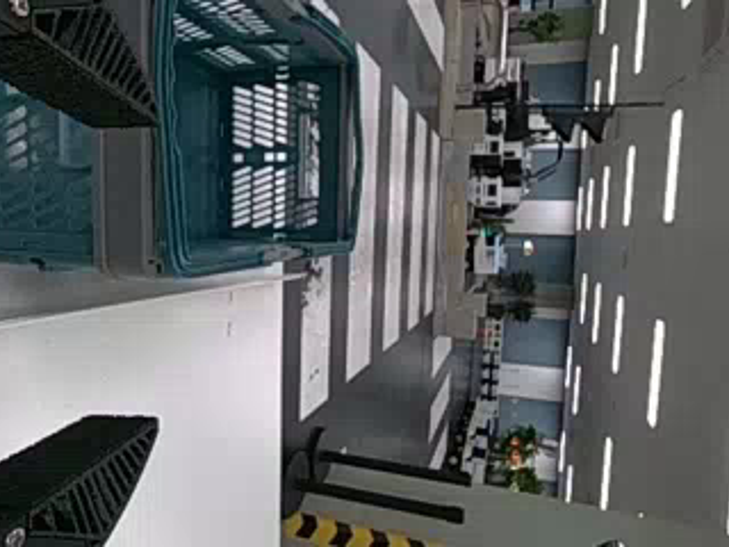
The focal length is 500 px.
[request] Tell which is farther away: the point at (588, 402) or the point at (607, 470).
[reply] point at (588, 402)
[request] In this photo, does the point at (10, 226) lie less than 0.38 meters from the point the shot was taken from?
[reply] Yes
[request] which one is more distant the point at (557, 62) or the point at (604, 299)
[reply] point at (557, 62)
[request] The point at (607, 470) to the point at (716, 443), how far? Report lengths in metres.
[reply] 4.31
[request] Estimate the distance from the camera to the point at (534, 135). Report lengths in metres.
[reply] 10.76
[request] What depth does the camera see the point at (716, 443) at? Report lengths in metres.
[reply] 4.08
